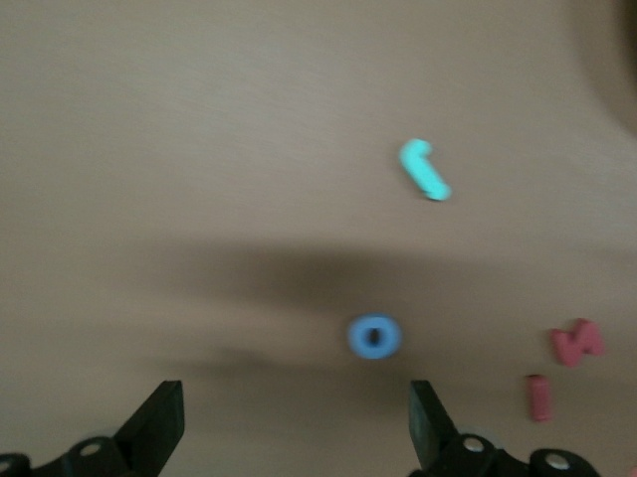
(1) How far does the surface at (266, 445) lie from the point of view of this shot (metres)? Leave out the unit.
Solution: 0.226
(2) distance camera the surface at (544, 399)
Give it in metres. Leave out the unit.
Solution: 0.230
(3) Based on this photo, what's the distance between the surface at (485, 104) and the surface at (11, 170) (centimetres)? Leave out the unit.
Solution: 25.1
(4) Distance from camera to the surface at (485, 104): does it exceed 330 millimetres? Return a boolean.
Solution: false
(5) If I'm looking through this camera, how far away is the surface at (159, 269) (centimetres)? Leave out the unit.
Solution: 20.8
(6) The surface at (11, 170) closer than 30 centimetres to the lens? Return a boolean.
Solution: true
